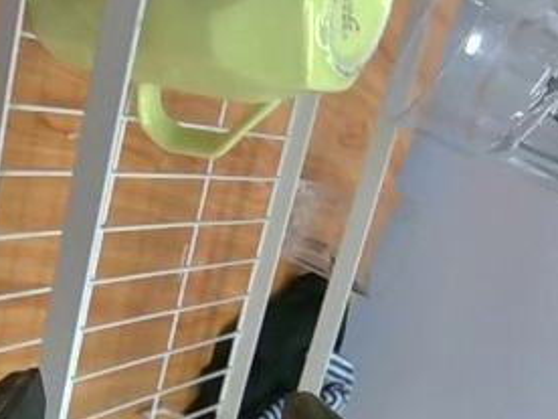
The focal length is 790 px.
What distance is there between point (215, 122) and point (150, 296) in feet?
0.389

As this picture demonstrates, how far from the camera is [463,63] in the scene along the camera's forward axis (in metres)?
0.296

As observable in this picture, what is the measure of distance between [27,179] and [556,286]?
2.105 feet

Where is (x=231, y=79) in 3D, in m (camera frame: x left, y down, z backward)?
(0.016, -0.042, -0.263)

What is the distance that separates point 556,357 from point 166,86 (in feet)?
2.236

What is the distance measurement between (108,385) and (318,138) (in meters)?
0.278

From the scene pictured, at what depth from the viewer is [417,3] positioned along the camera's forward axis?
475 mm

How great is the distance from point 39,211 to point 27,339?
72 mm

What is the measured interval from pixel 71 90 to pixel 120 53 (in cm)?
15.1

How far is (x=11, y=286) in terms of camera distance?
0.384m

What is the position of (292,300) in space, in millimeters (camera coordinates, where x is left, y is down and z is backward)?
(-10, 78, -676)

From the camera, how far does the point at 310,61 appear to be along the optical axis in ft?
0.826

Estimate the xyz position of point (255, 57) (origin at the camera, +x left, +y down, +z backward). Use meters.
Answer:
(0.008, -0.047, -0.253)

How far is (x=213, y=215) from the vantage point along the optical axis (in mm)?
547

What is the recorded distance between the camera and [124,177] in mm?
445

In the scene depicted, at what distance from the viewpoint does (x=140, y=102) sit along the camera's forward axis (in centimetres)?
33.1

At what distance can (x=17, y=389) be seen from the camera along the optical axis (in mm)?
125

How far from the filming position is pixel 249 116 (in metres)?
0.311
